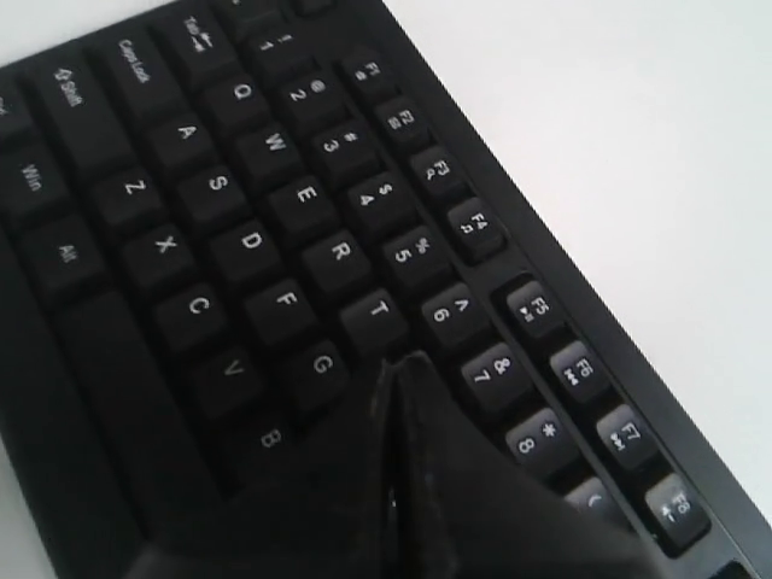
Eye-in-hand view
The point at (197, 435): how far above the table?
0.017 m
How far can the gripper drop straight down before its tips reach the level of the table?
0.042 m
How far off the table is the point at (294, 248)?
0.018 m
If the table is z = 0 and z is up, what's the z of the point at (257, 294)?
0.019 m
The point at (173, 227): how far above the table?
0.018 m
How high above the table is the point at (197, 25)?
0.017 m
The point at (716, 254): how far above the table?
0.000 m
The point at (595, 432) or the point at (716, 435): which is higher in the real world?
the point at (595, 432)
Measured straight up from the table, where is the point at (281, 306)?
0.020 m
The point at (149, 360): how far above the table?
0.017 m
